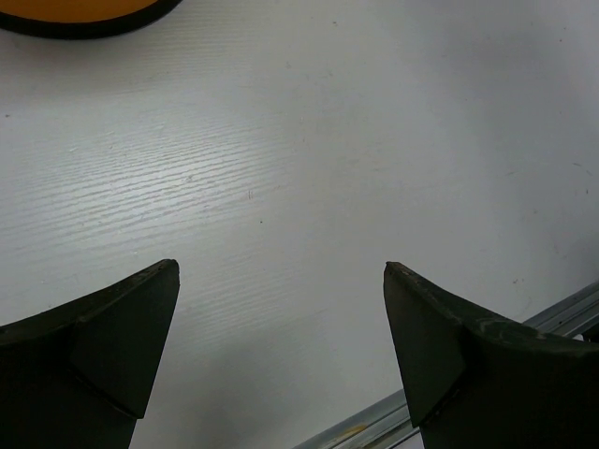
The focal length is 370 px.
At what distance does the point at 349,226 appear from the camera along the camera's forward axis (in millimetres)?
324

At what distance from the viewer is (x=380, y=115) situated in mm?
349

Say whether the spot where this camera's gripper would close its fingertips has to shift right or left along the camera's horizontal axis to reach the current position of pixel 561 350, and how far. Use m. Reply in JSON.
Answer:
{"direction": "right", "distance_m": 0.047}

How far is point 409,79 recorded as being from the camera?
0.367 m

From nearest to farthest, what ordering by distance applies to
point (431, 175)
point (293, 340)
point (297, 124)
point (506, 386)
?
point (506, 386), point (293, 340), point (297, 124), point (431, 175)

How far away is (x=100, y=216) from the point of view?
0.254 metres

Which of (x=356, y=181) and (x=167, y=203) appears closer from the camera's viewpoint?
(x=167, y=203)

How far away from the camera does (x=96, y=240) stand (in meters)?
0.252

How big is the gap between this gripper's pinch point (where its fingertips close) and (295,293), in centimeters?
15.4

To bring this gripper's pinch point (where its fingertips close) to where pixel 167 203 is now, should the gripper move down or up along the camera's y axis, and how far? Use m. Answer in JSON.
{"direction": "up", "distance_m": 0.035}

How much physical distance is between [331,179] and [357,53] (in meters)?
0.128

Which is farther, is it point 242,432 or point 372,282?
point 372,282

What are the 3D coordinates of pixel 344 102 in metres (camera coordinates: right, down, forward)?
(0.048, -0.115, 0.336)

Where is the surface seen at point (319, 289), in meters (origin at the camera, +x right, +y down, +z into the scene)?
(0.023, 0.051, 0.307)

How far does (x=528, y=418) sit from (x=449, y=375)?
0.025 metres

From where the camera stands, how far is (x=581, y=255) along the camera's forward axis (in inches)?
17.07

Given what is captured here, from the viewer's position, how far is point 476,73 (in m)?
0.403

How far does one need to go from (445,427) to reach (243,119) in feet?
0.865

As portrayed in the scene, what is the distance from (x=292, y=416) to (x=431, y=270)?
0.600 ft

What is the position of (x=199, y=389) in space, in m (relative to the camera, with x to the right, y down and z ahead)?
(-0.067, 0.117, 0.265)

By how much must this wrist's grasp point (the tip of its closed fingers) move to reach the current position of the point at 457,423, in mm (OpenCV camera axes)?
(42, 27, -68)

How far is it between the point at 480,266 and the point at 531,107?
21.0 centimetres

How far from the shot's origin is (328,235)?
31.5 centimetres

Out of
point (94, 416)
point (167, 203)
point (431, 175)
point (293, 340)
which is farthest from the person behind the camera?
point (431, 175)

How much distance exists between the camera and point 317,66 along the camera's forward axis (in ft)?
1.082

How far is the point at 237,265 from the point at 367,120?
18.1 centimetres
